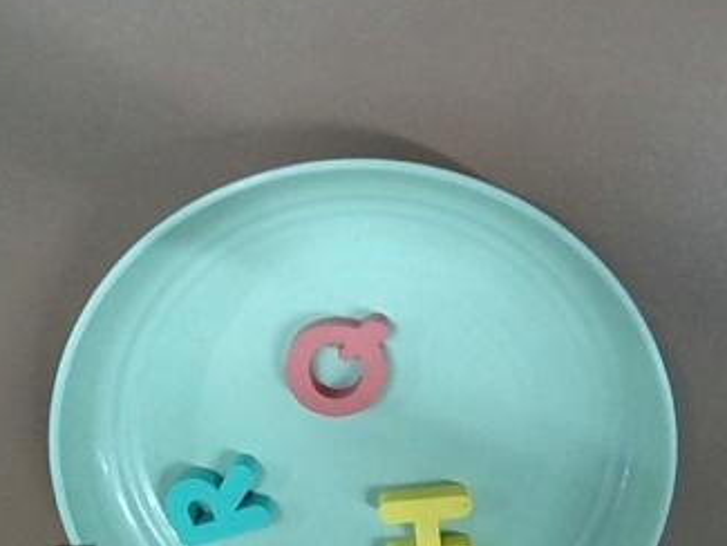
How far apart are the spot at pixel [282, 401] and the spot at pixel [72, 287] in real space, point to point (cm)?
7.9 cm
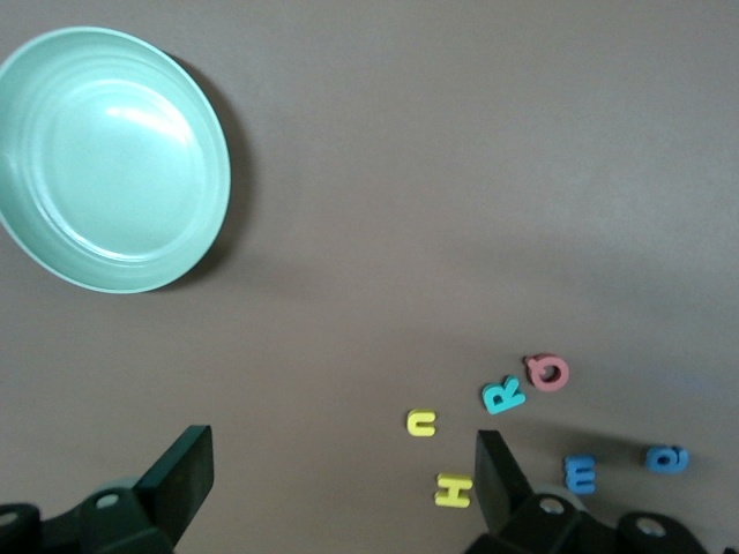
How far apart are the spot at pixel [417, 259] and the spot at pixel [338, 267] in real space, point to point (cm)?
6.6 cm
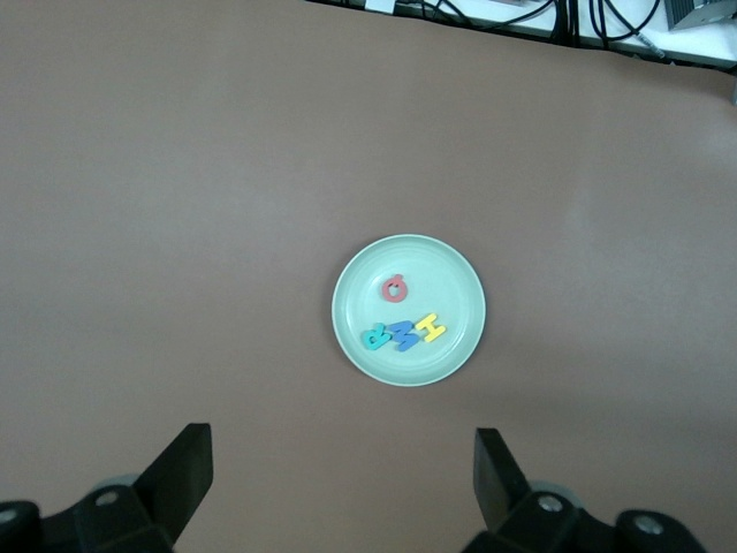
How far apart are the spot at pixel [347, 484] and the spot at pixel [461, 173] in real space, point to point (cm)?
45.5 cm
